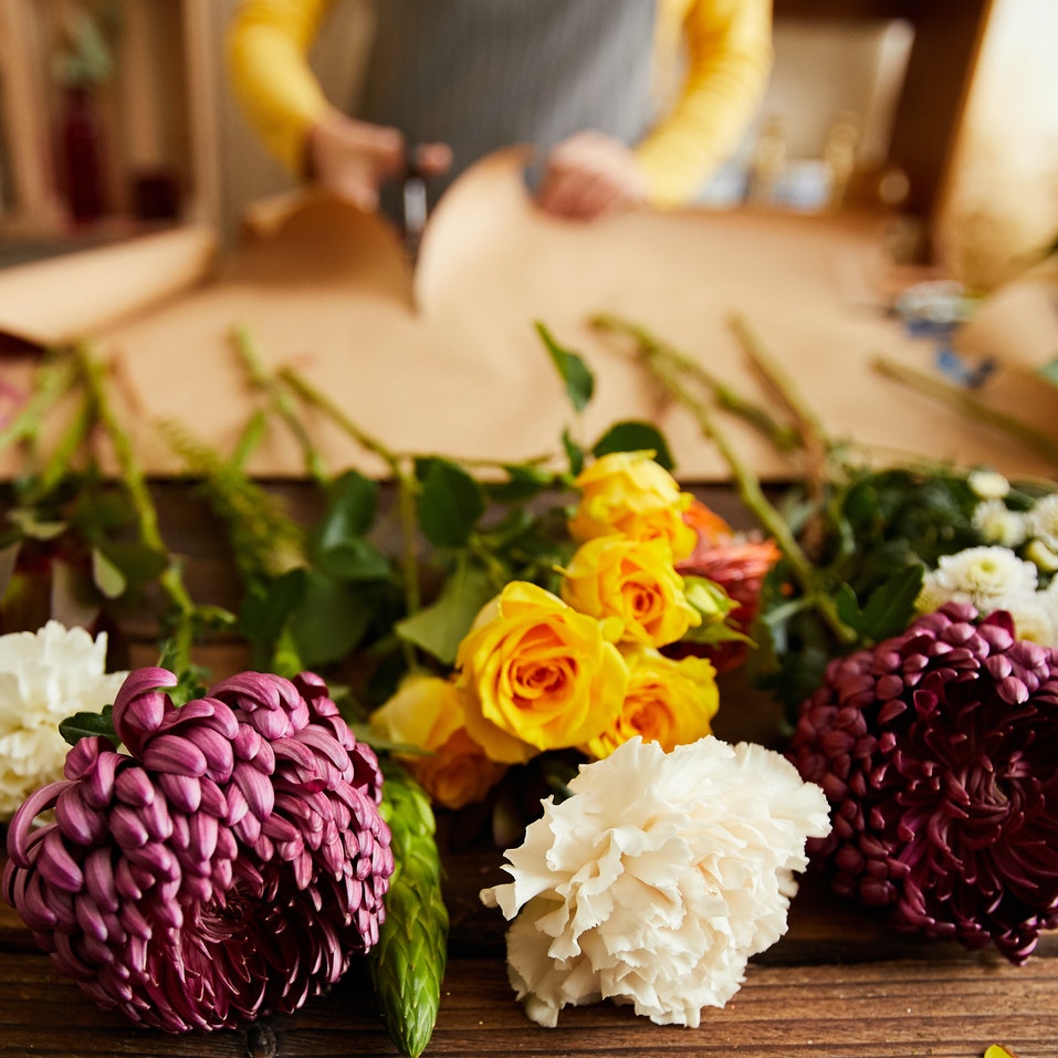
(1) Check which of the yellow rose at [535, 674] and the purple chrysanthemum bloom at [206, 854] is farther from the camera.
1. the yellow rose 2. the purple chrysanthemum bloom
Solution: 1.
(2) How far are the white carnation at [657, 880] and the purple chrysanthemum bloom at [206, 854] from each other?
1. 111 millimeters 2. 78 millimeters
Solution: 1.
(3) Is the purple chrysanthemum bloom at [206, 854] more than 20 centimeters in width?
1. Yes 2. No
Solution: 2.
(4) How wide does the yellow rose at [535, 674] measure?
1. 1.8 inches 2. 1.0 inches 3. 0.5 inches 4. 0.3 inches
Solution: 1.
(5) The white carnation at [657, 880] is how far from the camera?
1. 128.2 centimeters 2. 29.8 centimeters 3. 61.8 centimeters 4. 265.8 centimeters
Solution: 2.
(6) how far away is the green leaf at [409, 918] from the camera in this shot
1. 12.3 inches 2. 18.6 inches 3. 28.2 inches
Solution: 1.
